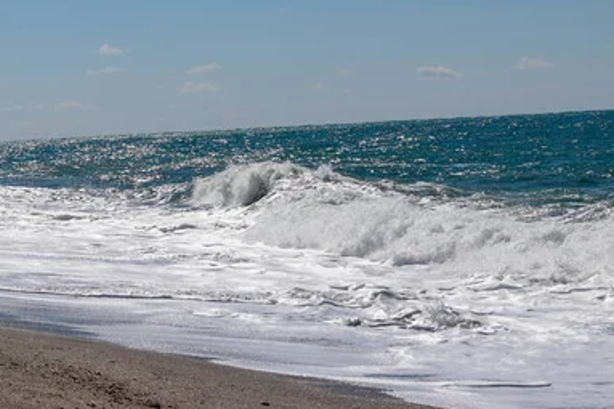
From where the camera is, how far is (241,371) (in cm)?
753

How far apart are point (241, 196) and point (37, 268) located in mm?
14579

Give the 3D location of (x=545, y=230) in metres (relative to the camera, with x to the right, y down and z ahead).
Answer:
(3.72, 0.40, 15.75)

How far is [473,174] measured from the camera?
105ft

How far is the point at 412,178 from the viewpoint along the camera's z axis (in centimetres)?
3182

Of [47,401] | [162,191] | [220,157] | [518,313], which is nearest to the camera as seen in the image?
[47,401]

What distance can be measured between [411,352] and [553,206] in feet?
43.6

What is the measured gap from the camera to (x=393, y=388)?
735 cm

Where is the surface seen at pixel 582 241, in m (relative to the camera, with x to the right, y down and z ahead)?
(4.08, 0.55, 15.00)

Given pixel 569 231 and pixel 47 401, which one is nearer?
pixel 47 401

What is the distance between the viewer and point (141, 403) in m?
5.65

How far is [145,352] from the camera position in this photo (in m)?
7.93

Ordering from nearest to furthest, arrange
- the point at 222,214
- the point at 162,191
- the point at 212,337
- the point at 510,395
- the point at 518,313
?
the point at 510,395 < the point at 212,337 < the point at 518,313 < the point at 222,214 < the point at 162,191

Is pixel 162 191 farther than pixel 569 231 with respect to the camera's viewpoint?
Yes

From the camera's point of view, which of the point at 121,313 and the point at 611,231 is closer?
the point at 121,313

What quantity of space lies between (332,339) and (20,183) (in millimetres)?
32720

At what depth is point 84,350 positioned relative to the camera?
7.56 m

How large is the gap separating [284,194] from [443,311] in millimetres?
15464

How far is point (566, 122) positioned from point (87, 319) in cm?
7167

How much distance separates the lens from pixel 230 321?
386 inches

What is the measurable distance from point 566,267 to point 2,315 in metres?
7.62

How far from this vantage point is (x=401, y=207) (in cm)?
1886

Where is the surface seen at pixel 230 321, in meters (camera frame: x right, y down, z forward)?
(-0.76, 1.16, 9.80)
